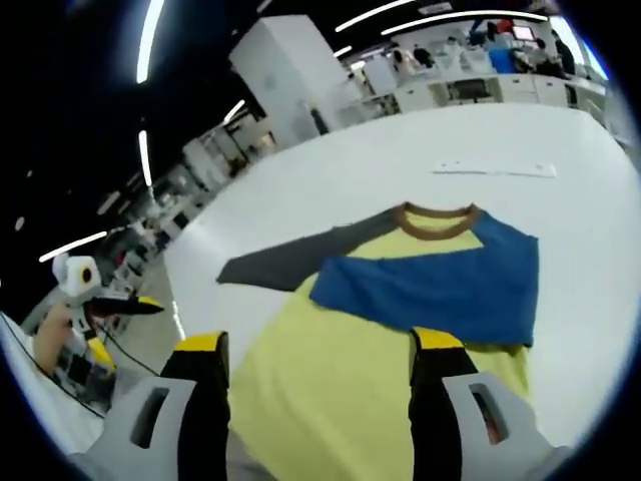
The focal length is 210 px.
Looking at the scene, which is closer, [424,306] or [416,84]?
[424,306]

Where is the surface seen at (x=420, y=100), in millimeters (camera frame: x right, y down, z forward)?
(1062, -1447, 1668)

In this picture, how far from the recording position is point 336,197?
0.520 m

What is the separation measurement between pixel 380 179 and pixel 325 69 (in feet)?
9.638

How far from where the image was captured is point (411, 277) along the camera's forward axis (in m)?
0.252

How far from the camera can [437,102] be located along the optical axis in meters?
1.698

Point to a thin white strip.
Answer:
(496, 169)

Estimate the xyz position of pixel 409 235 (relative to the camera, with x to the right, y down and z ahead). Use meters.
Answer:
(0.140, -0.007, 0.306)

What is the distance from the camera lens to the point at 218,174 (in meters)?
5.300

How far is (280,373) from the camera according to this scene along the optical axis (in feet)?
0.776

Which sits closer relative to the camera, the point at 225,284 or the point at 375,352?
the point at 375,352

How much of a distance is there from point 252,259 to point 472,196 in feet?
1.603

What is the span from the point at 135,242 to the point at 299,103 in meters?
5.383

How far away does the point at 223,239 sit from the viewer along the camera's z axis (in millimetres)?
728

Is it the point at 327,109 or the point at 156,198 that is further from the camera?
the point at 156,198

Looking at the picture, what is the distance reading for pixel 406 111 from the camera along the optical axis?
1860 mm

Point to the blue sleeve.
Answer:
(431, 291)

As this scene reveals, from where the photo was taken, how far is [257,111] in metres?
2.974

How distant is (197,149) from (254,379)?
608.9 cm
